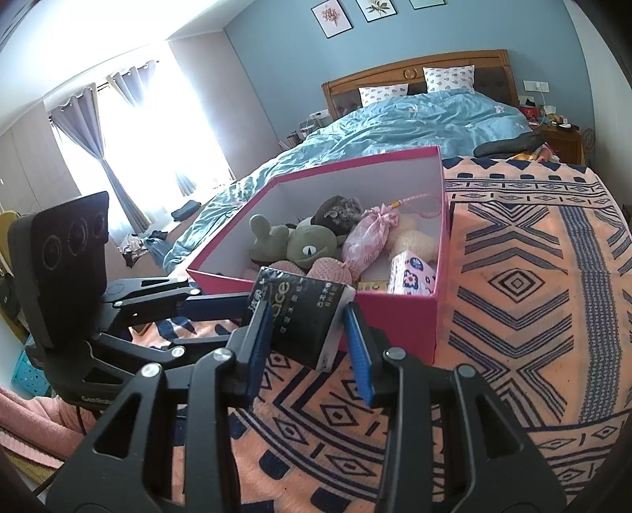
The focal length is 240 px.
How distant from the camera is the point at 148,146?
6.196 ft

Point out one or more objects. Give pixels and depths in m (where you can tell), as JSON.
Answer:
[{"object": "box", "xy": [395, 327], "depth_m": 0.157}, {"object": "small floral tissue pack", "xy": [410, 272], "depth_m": 0.208}, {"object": "blue duvet", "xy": [414, 118]}]

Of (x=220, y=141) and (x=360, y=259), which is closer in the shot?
(x=360, y=259)

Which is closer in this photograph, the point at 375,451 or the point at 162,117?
the point at 375,451

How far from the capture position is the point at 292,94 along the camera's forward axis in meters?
2.262

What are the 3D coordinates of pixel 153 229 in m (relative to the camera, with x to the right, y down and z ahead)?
(-1.501, -0.189, 2.041)

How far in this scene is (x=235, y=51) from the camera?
218.3 cm

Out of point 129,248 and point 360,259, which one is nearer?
point 360,259

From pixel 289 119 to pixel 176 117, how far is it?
1270 millimetres

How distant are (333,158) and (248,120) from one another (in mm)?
2095

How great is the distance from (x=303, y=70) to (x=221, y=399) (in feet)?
8.766

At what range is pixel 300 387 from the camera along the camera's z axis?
0.717ft

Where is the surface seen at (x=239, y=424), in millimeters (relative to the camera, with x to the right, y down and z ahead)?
(-71, 185, 202)

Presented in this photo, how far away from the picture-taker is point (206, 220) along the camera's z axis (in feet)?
3.715

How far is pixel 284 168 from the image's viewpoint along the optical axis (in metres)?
1.301

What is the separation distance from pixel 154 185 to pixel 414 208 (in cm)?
246.5

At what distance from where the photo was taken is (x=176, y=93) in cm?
191.8

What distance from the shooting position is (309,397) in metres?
0.206
